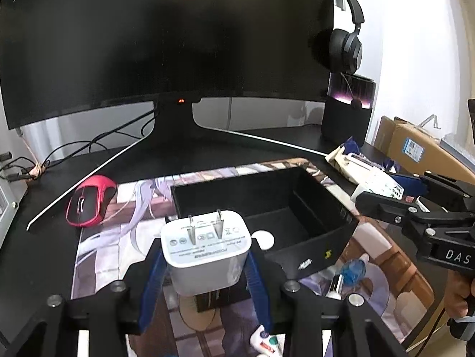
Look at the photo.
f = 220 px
Measured against the white charger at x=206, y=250, the black container at x=311, y=227 falls to the right in the image.
the white charger is the destination; in depth from the camera, the black container at x=311, y=227 goes closer
